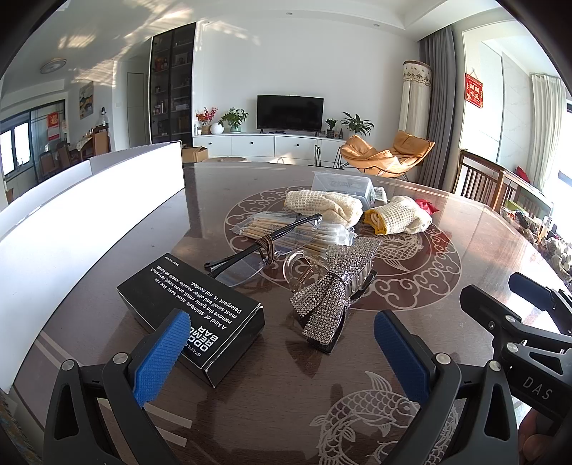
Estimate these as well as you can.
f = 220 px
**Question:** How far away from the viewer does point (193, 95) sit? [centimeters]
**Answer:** 237.1 centimeters

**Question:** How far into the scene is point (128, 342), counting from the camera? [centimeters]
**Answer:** 13.5 centimeters

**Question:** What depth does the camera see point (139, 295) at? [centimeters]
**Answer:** 13.6 centimeters

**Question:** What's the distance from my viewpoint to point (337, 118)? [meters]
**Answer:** 2.490 meters

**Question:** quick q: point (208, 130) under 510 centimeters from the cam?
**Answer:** yes

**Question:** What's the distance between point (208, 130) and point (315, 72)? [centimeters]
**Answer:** 169.4 centimeters

